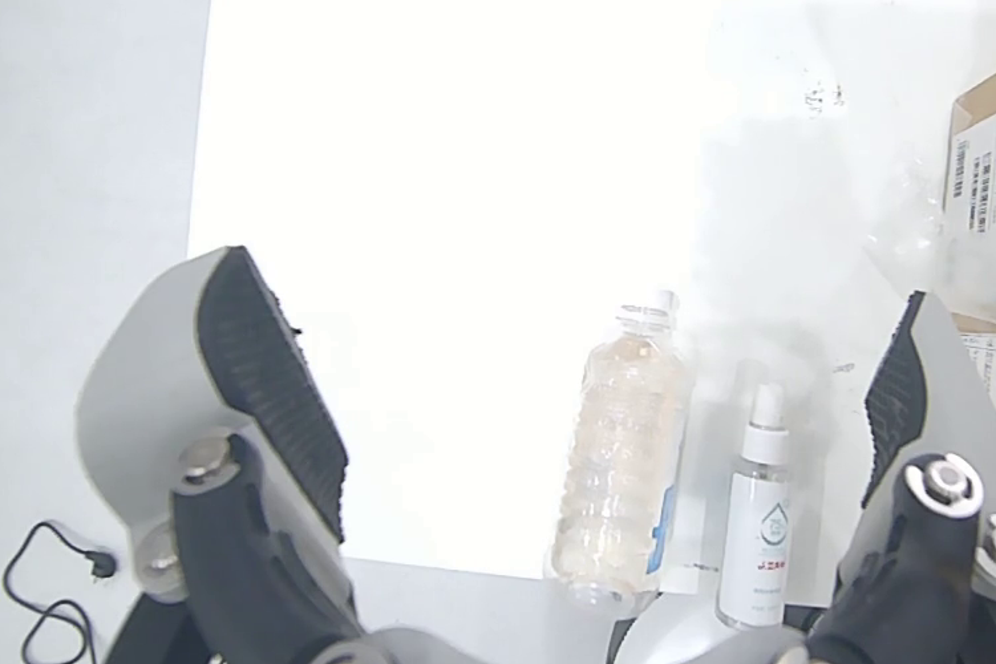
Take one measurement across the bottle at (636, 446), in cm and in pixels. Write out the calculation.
Real size ~ 6.1 cm
Edge pixels: (573, 436), (679, 454)
Size in the image = sqrt((679 - 573)**2 + (454 - 436)**2) = 108 px
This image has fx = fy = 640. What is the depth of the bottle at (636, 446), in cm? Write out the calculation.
Depth = focal length * real size / size in the image = 640 * 6.1 / 108 = 36.1 cm
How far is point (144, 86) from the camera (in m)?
1.068
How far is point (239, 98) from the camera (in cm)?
42.0
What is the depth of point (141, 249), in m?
1.062
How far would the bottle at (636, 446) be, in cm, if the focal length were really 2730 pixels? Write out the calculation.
Depth = focal length * real size / size in the image = 2730 * 6.1 / 108 = 154.2 cm
